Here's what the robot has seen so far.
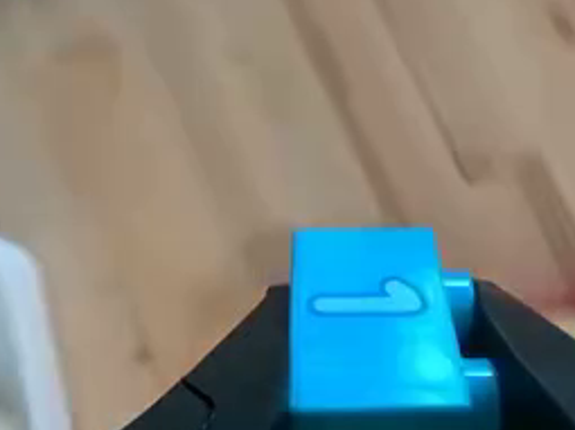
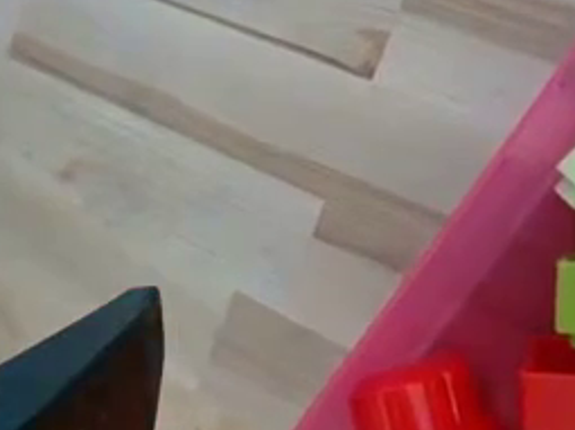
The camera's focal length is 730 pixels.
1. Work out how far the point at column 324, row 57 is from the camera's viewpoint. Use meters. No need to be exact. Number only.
0.25
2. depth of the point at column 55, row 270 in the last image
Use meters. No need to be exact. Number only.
0.30
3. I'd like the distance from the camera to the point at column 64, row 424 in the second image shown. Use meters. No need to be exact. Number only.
0.07
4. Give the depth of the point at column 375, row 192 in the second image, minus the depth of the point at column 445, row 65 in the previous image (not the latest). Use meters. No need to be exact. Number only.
-0.13
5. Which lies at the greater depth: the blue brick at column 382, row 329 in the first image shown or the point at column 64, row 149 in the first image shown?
point at column 64, row 149 in the first image shown
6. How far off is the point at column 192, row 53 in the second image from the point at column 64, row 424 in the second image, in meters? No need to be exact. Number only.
0.22
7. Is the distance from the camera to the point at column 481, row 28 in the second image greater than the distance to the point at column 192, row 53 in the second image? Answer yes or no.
no
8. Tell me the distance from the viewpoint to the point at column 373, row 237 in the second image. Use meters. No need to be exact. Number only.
0.25
